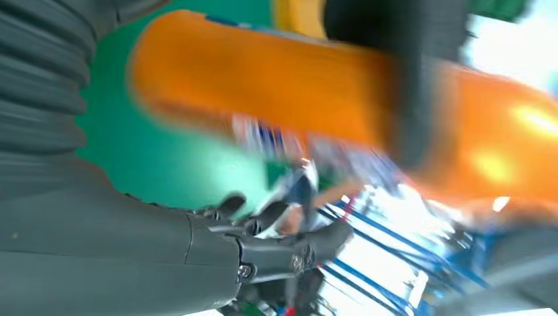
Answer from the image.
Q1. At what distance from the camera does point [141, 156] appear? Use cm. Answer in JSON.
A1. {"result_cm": 39}

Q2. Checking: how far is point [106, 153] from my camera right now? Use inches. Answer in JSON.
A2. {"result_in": 14}

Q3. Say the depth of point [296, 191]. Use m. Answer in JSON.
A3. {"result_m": 0.98}

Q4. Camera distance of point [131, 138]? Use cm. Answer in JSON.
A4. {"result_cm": 36}

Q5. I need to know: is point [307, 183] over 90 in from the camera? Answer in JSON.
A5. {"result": false}

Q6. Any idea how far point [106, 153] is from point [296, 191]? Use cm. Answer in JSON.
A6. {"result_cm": 70}

